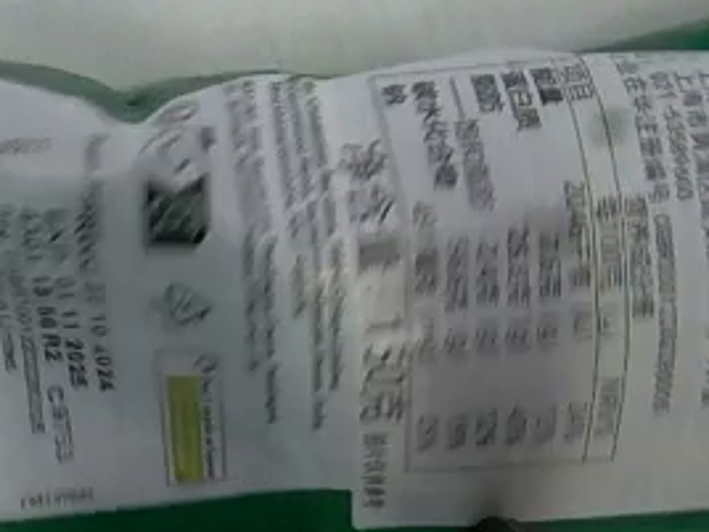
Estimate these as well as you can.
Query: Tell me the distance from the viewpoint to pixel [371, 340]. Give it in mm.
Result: Around 134 mm.
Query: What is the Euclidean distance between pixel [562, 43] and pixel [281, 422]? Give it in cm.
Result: Around 9.8 cm, point to point.
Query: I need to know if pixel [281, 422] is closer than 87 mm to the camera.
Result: No
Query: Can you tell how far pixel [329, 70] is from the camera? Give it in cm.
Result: Estimated at 19.6 cm.
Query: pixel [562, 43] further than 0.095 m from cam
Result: Yes
